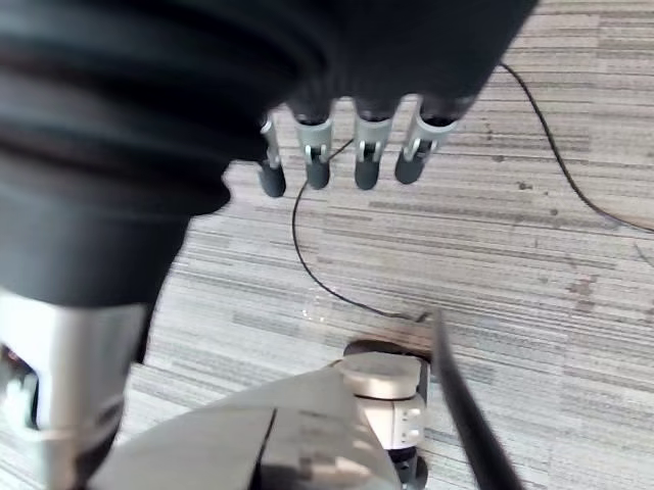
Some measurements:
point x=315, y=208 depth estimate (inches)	24
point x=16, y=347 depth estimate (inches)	3
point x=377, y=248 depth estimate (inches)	22
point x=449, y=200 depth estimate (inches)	21
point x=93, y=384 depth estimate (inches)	4
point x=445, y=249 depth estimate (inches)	20
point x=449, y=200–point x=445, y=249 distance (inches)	3
